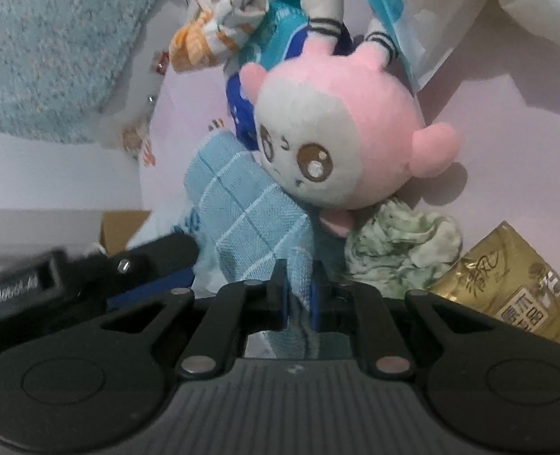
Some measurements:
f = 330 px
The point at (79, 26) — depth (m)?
Around 1.365 m.
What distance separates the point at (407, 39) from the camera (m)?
Around 0.130 m.
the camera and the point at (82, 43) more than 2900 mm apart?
No.
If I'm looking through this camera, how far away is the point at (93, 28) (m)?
Around 1.428 m.
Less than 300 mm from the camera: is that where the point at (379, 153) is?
Yes.
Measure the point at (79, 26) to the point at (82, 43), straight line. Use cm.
Around 11.5 cm.
